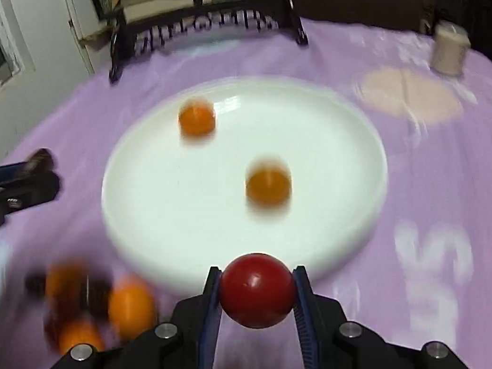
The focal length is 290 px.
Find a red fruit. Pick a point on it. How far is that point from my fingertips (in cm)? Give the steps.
Where the fingertips would meet: at (262, 282), depth ≈ 12.9 cm
Red fruit: at (258, 289), depth ≈ 10.2 cm
Forward = object depth - fingertip depth = 10.2 - 12.9 = -2.7 cm
Right of the fingertips ≈ -0.2 cm
Down from the fingertips ≈ -0.5 cm
Straight-line distance = sqrt(forward^2 + right^2 + down^2) = sqrt((-2.7)^2 + (-0.2)^2 + (-0.5)^2) = 2.8 cm
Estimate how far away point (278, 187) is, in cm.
22.2
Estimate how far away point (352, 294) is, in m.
0.193
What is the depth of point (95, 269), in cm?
22.0
